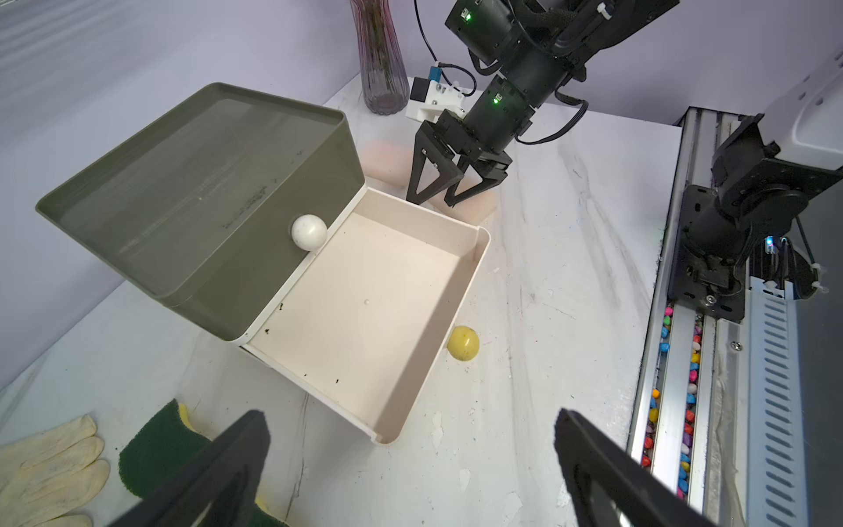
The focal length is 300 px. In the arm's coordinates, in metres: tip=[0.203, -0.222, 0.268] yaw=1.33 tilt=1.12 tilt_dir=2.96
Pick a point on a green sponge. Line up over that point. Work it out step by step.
Green sponge: pixel (156, 446)
Going straight down, the gripper lands at: (447, 475)
Offset right in the image ≈ -0.312 m
Offset up in the image ≈ 0.027 m
Image right, in the arm's axes = (cos(yaw), sin(yaw)) = (cos(1.33), sin(1.33)) = (0.238, 0.971)
Image up, in the arm's axes = (-sin(yaw), cos(yaw)) = (-0.971, 0.238)
Move = offset right × image right + offset up × image up = -0.312 × (0.238, 0.971) + 0.027 × (-0.971, 0.238) = (-0.100, -0.297) m
Target = tip + move = (0.203, -0.222) + (-0.100, -0.297) = (0.103, -0.519) m
Distance to move = √((-0.100)² + (-0.297)²) = 0.313 m
Already lined up (within 0.02 m)? 0.313 ≥ 0.02, so no
